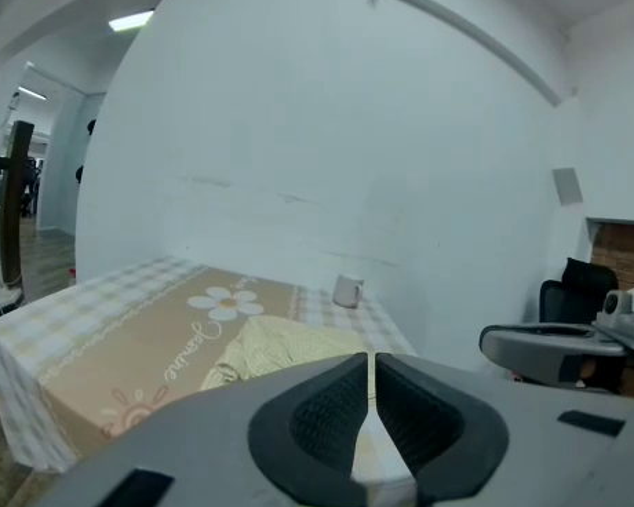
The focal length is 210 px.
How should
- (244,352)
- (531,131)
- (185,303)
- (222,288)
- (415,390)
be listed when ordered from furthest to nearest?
(531,131)
(222,288)
(185,303)
(244,352)
(415,390)

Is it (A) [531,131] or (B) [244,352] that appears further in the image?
(A) [531,131]

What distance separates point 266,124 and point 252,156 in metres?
0.12

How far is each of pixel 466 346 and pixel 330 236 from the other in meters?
0.85

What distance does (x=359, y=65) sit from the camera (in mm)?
604

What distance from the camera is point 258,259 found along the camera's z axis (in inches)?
27.99

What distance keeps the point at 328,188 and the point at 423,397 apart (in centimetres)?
67.5

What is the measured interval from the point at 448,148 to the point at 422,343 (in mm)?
832

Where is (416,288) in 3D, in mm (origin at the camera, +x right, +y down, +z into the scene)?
(383, 139, 733)

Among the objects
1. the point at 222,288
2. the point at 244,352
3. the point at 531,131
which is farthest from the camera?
the point at 531,131

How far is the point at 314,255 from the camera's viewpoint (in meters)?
0.71

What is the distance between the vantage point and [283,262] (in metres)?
0.71

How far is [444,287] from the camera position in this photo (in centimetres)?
73.5

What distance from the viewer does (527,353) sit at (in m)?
0.08

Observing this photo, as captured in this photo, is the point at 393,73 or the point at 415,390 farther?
the point at 393,73

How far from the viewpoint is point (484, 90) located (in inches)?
23.66

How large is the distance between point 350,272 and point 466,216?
529 millimetres

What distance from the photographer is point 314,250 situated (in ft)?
2.33

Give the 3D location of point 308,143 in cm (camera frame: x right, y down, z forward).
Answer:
(-4.1, -36.3, 65.5)

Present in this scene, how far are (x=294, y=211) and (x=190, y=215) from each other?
360 millimetres

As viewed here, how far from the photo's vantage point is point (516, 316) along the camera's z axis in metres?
0.77

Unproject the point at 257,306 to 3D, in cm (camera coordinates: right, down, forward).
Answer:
(-15.1, 13.0, 51.4)

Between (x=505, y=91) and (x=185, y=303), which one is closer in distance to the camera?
(x=185, y=303)
